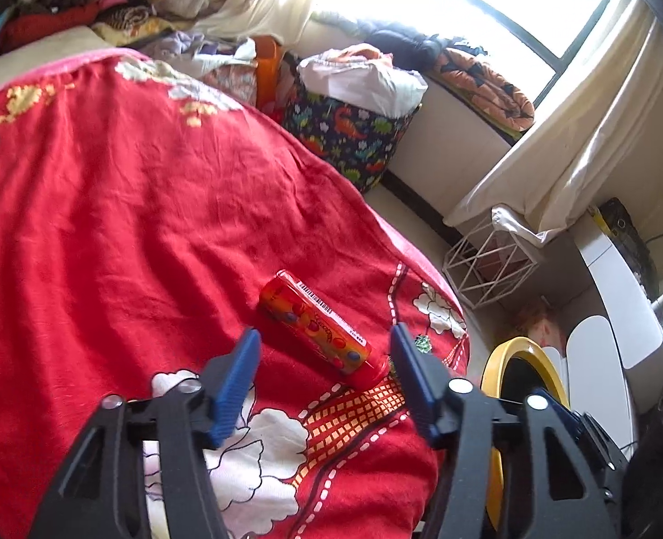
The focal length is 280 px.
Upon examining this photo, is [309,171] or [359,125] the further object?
[359,125]

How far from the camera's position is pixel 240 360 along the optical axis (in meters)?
0.090

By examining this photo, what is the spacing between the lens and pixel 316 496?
0.111m

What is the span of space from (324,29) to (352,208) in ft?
4.819

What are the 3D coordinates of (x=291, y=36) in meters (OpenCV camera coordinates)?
(-0.197, -1.224, 1.069)

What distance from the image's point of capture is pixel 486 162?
108.2 centimetres

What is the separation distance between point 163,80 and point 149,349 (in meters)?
0.395

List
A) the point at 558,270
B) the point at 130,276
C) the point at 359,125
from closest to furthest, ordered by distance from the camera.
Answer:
the point at 130,276 < the point at 359,125 < the point at 558,270

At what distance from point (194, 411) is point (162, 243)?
123mm

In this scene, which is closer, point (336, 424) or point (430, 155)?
point (336, 424)

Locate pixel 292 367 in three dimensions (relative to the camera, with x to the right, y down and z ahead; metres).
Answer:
(-0.022, 0.056, 0.152)

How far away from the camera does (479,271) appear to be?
1.247 meters

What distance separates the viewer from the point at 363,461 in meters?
0.136

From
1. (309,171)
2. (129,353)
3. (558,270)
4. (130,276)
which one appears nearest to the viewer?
(129,353)

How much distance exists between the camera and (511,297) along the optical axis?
1.232 meters

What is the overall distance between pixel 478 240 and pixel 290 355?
1.238 meters

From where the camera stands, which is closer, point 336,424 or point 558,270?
point 336,424

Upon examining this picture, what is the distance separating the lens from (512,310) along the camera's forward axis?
1239 millimetres

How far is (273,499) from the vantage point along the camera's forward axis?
9.9cm

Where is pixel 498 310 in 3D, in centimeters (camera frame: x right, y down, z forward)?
(87.0, 21.6, 125.2)

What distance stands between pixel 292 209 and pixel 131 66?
394 millimetres

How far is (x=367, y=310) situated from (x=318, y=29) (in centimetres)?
156.7

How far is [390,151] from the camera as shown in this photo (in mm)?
1075
